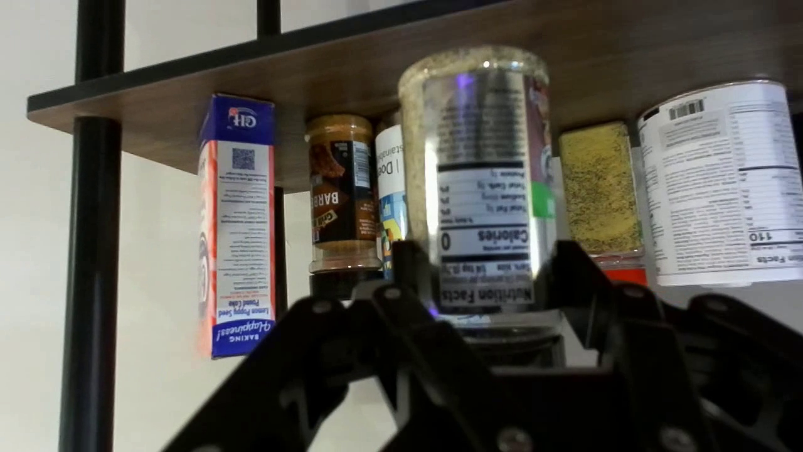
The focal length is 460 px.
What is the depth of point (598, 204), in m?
0.387
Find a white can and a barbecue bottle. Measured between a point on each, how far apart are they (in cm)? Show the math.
White can: at (721, 182), depth ≈ 29.5 cm
Barbecue bottle: at (343, 194), depth ≈ 33.6 cm
Difference in the image plane ≈ 24.8 cm
Depth difference = 33.6 - 29.5 = 4.1 cm
Straight-line distance = sqrt(difference in the image plane^2 + depth difference^2) = sqrt(24.8^2 + 4.1^2) = 25.1 cm
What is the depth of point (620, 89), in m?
0.336
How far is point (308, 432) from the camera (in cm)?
9.9
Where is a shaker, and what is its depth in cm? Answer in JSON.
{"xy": [483, 188], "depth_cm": 14.4}
